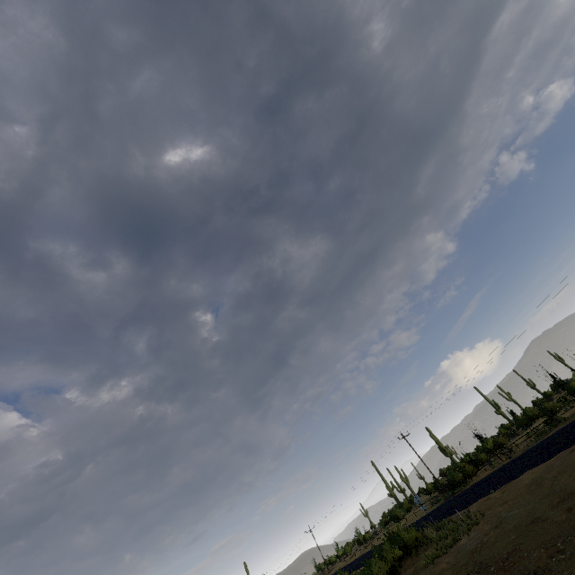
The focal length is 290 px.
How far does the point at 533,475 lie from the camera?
17.5m

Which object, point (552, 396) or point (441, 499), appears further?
point (552, 396)

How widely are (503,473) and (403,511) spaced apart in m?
39.9

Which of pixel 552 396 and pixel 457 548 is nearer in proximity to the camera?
pixel 457 548

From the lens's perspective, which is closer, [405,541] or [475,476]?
[405,541]

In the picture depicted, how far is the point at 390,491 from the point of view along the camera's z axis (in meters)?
60.0

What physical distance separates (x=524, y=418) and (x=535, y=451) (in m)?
22.8

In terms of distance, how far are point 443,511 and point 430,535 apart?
33.1ft

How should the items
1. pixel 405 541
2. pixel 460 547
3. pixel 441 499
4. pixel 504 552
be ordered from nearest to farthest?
pixel 504 552 < pixel 460 547 < pixel 405 541 < pixel 441 499

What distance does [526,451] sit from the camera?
2580 centimetres

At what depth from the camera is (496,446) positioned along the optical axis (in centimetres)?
3734

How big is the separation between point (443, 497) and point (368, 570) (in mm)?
22003

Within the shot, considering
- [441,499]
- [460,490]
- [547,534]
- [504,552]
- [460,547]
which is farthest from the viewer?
[441,499]

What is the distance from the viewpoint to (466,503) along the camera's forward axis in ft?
77.4

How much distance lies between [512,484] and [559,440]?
4.98 m

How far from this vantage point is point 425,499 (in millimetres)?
54781

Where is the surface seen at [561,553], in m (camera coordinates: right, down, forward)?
(8.49, 8.27, 8.92)

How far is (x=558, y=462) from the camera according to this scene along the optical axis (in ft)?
53.9

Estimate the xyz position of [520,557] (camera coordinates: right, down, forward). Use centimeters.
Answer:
(846, 980, 1044)

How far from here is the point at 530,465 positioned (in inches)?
776

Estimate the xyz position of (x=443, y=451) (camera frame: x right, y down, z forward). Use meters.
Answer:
(28.97, 30.48, 53.44)

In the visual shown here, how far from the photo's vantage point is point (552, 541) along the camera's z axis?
984 centimetres

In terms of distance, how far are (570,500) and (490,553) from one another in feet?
13.4
